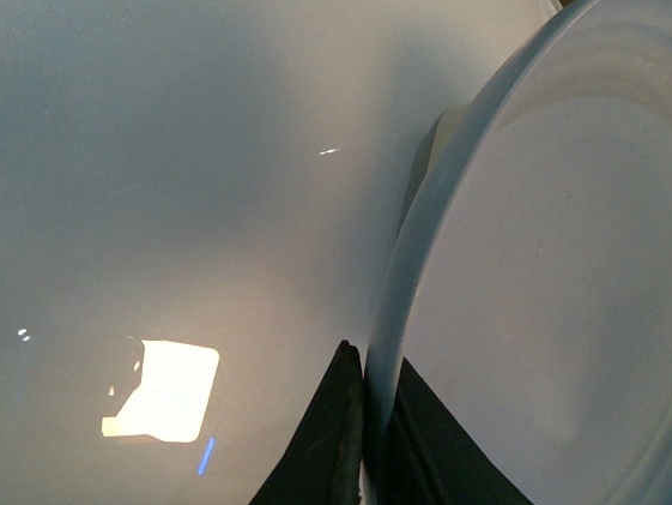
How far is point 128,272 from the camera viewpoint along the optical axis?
316 mm

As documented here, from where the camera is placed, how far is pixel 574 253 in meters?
0.15

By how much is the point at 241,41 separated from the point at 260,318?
21.3 cm

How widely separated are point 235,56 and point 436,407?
34.3cm

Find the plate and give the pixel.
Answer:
[539,298]

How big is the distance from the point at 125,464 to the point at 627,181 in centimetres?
32.7

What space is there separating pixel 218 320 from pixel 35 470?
5.68 inches

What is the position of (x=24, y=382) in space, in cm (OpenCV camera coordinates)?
(-18.8, 7.8, 28.1)

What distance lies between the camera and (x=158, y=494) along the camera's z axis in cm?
32.6

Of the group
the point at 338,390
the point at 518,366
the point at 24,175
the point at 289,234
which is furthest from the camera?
the point at 289,234

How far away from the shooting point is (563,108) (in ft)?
0.43

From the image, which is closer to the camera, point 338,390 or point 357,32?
point 338,390

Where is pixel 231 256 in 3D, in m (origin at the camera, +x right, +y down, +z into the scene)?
(-0.079, 0.003, 0.358)

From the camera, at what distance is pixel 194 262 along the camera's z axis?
0.34 m

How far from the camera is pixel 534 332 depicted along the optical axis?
143mm

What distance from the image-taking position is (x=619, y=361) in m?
0.17

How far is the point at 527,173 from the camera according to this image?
0.421 feet

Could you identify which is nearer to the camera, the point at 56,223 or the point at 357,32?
the point at 56,223
